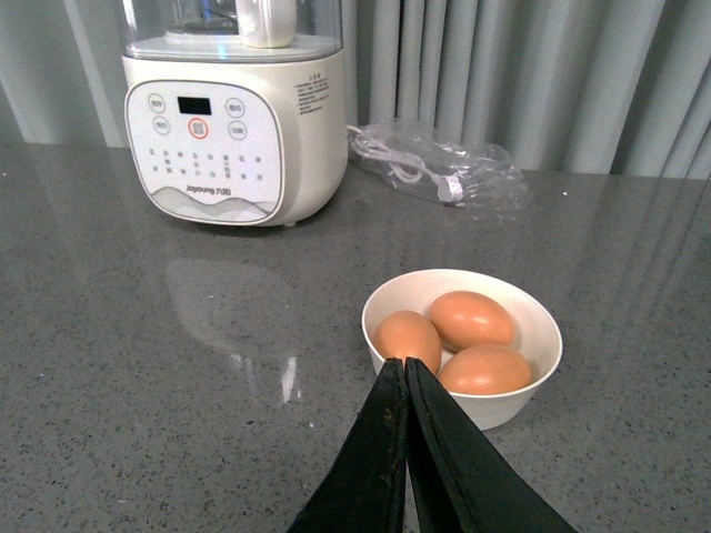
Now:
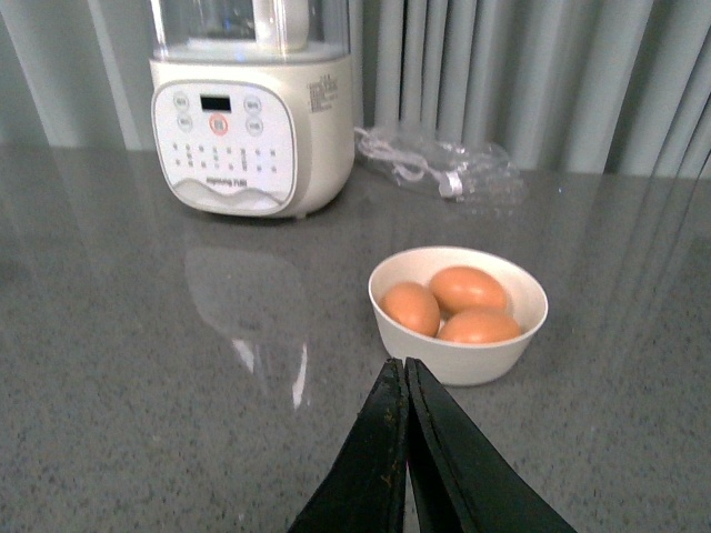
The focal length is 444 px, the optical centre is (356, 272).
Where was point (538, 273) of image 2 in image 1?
[545, 292]
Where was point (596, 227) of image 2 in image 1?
[604, 236]
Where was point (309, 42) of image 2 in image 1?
[298, 35]
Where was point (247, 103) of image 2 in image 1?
[228, 105]
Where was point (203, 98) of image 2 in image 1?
[181, 99]
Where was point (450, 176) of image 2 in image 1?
[450, 179]
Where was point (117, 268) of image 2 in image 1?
[89, 286]
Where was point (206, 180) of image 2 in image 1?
[186, 188]
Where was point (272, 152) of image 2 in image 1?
[257, 158]
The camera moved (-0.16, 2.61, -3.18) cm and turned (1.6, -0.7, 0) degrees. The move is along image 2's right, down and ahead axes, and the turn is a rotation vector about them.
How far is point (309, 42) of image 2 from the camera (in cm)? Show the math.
Match in image 1: (298, 35)
Lens distortion: small
Corrected for the turn = (298, 35) rotated by (-1.6, 0.7, 0) degrees = (304, 51)
Disparity in y = 51 - 42 = 9 px, too small to triangulate
Depth by eye ~ 43.6 cm
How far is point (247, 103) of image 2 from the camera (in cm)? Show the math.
Match in image 1: (228, 105)
Lens distortion: small
Corrected for the turn = (228, 105) rotated by (-1.6, 0.7, 0) degrees = (235, 120)
Disparity in y = 120 - 103 = 17 px
Pixels from centre = 120 - 272 = -152 px
Depth = (focal length * move down - pixels from centre * move ahead) / disparity = (444 * 2.61 - (-152) * (-3.18)) / 17 = (1158.84 - 483.36) / 17 = 675.48 / 17 = 39.7 cm
